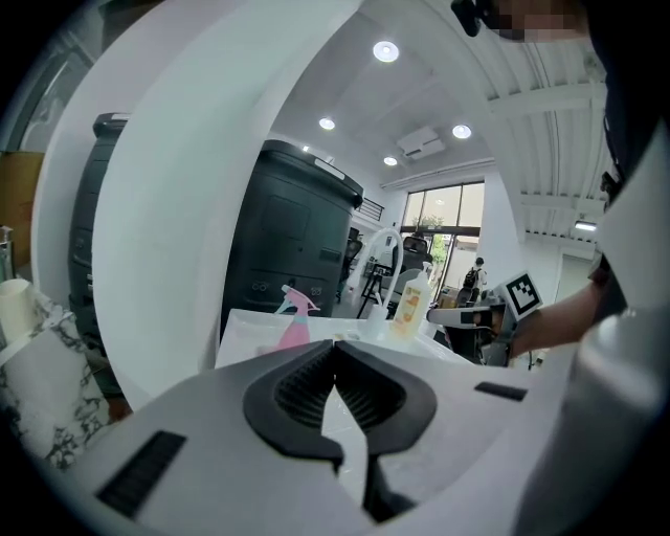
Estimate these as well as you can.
Query: Give me the depth of pixel (465, 216). [feet]
Result: 14.2 ft
Query: please estimate depth for pixel (395, 218)
[feet]
Result: 21.8 ft
Query: Please report the distance between the lens and pixel (417, 215). [feet]
Result: 19.7 ft
Query: More than 7 ft between the camera and pixel (456, 193)? Return a boolean.
Result: true
